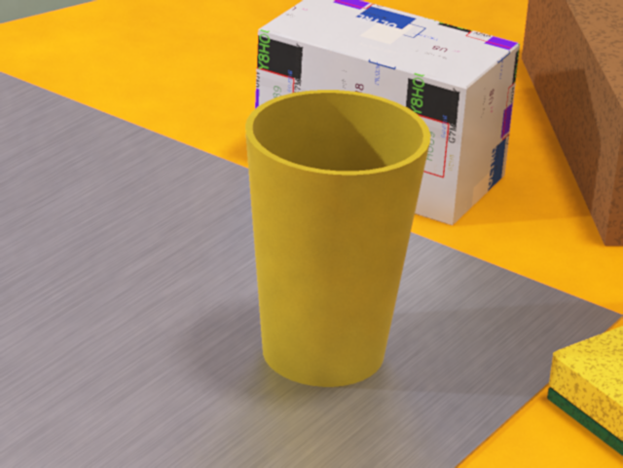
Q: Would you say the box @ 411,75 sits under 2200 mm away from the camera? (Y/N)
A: Y
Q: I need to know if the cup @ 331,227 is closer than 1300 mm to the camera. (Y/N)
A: Y
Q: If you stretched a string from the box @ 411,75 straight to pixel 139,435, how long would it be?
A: approx. 242 mm
